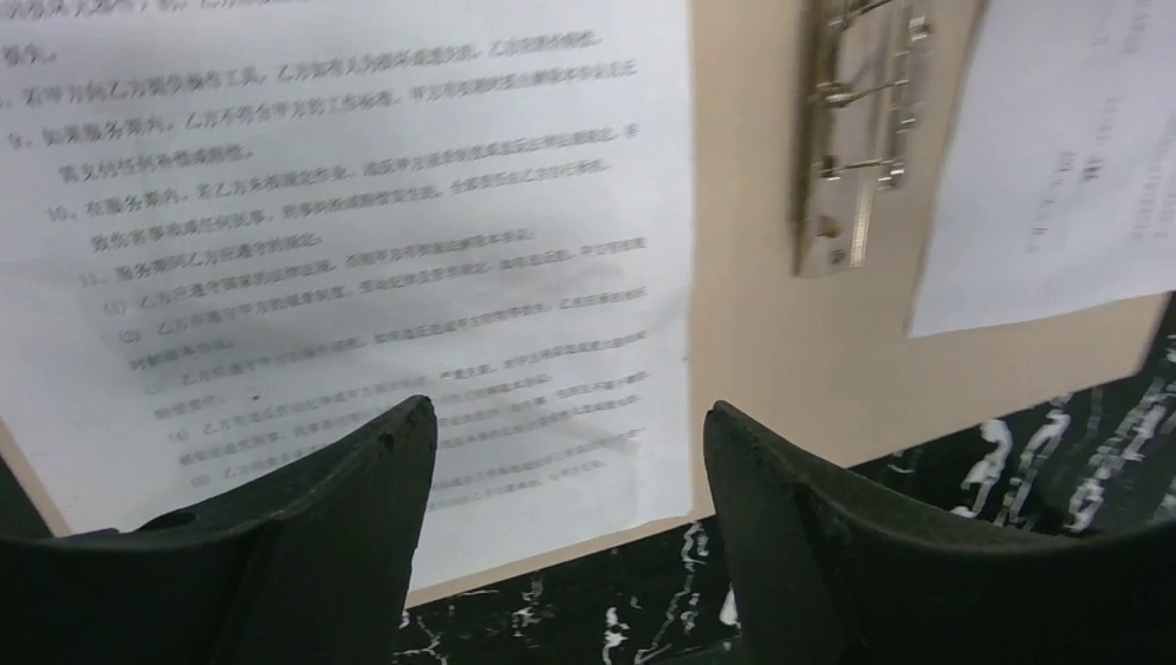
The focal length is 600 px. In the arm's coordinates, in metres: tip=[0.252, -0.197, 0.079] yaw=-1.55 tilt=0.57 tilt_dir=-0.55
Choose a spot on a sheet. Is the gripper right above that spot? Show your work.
Sheet: pixel (348, 211)
Going straight down, the gripper lands at: (513, 326)
Error right in the picture: about -0.046 m
Error up in the picture: about 0.042 m
Picture right, in the arm's axes = (cos(yaw), sin(yaw)) = (cos(-1.55), sin(-1.55)) = (0.021, -1.000)
Picture up, in the arm's axes = (-sin(yaw), cos(yaw)) = (1.000, 0.021)
Move = error right * picture right + error up * picture up = -0.046 * (0.021, -1.000) + 0.042 * (1.000, 0.021) = (0.041, 0.047) m
Target = tip + move = (0.252, -0.197) + (0.041, 0.047) = (0.293, -0.150) m
Length of the move = sqrt(0.041^2 + 0.047^2) = 0.062 m
Lined up (within 0.02 m)? 0.062 >= 0.02, so no
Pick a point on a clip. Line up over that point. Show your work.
Clip: pixel (871, 33)
Going straight down, the gripper lands at: (513, 326)
Error right in the picture: about 0.124 m
Error up in the picture: about 0.090 m
Picture right, in the arm's axes = (cos(yaw), sin(yaw)) = (cos(-1.55), sin(-1.55)) = (0.021, -1.000)
Picture up, in the arm's axes = (-sin(yaw), cos(yaw)) = (1.000, 0.021)
Move = error right * picture right + error up * picture up = 0.124 * (0.021, -1.000) + 0.090 * (1.000, 0.021) = (0.093, -0.122) m
Target = tip + move = (0.252, -0.197) + (0.093, -0.122) = (0.345, -0.319) m
Length of the move = sqrt(0.093^2 + (-0.122)^2) = 0.153 m
Lined up to begin with (within 0.02 m)? 0.153 >= 0.02, so no
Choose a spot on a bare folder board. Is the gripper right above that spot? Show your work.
Bare folder board: pixel (806, 356)
Going straight down, the gripper lands at: (513, 326)
Error right in the picture: about 0.122 m
Error up in the picture: about -0.030 m
Picture right, in the arm's axes = (cos(yaw), sin(yaw)) = (cos(-1.55), sin(-1.55)) = (0.021, -1.000)
Picture up, in the arm's axes = (-sin(yaw), cos(yaw)) = (1.000, 0.021)
Move = error right * picture right + error up * picture up = 0.122 * (0.021, -1.000) + (-0.030) * (1.000, 0.021) = (-0.027, -0.123) m
Target = tip + move = (0.252, -0.197) + (-0.027, -0.123) = (0.225, -0.320) m
Length of the move = sqrt((-0.027)^2 + (-0.123)^2) = 0.126 m
Lined up (within 0.02 m)? 0.126 >= 0.02, so no
